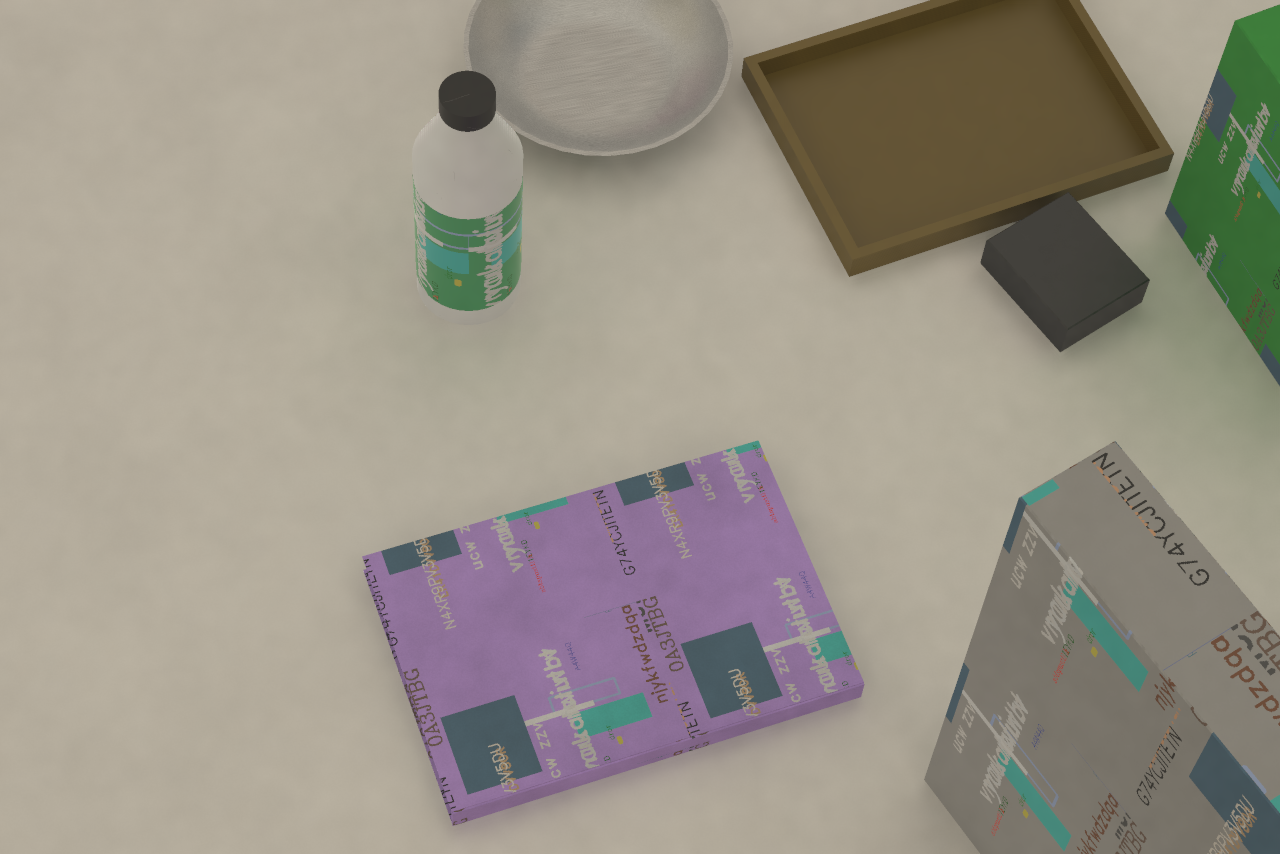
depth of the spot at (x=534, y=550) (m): 1.53
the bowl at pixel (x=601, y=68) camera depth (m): 1.72
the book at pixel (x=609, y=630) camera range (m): 1.51
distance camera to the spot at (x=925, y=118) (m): 1.71
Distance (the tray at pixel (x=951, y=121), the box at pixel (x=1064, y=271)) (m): 0.13
